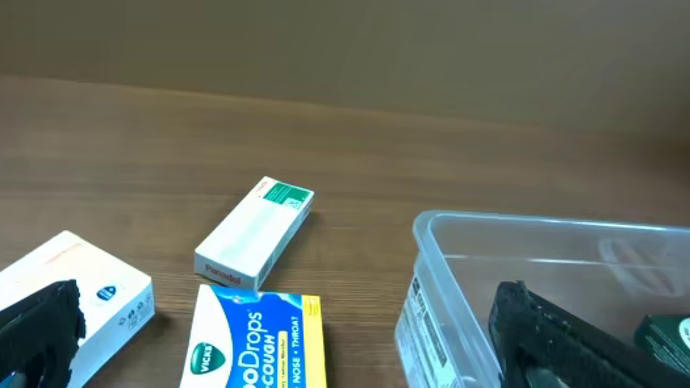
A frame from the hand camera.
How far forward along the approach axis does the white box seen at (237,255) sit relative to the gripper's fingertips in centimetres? 17.1 cm
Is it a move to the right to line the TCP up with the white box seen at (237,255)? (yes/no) No
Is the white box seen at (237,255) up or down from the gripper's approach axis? Down
